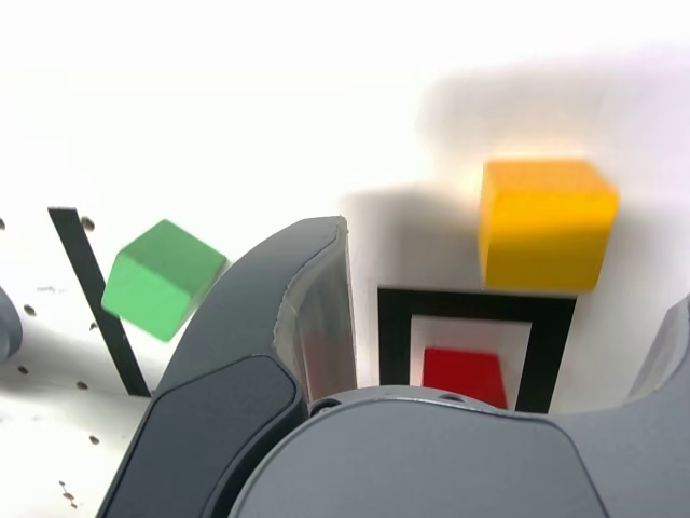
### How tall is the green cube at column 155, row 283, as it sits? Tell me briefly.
Its top is 4.1 centimeters up.

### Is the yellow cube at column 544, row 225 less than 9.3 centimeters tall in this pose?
yes

